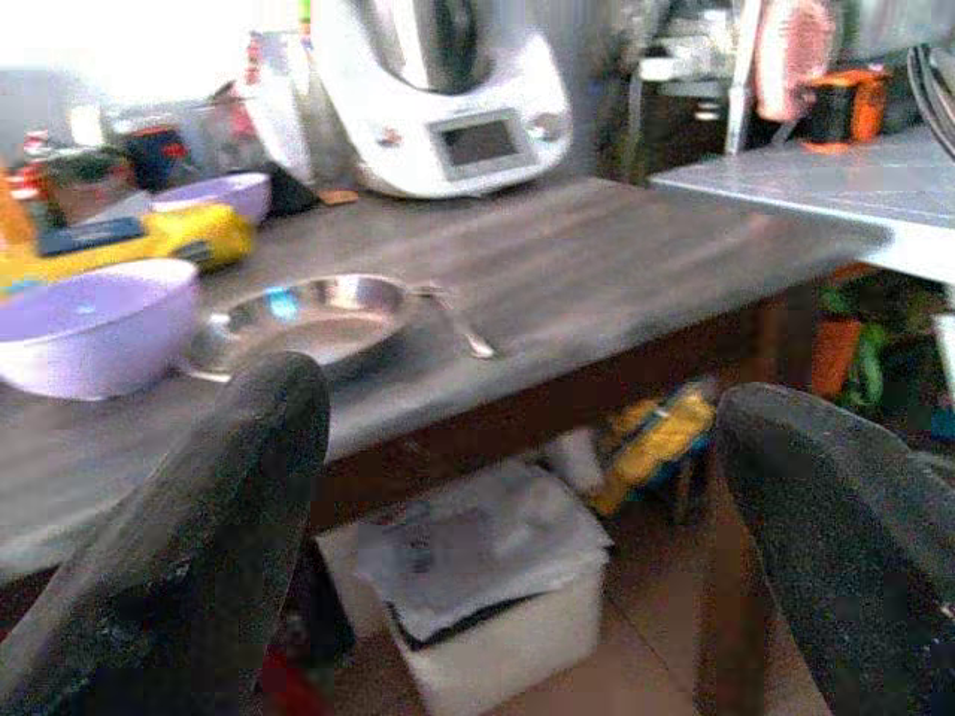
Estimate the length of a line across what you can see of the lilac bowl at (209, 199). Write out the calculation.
True size ≈ 14.3 cm
Opposite edges: (152, 199), (269, 199)
Size in the image = 269 - 152 = 117 px
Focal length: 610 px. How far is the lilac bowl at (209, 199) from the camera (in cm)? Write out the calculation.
Depth = focal length × true size / size in the image = 610 × 14.3 / 117 = 74.6 cm
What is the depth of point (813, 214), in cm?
56.1
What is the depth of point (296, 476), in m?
0.087
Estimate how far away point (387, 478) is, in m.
0.373
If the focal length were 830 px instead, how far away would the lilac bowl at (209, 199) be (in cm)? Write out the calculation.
Depth = focal length × true size / size in the image = 830 × 14.3 / 117 = 101.4 cm
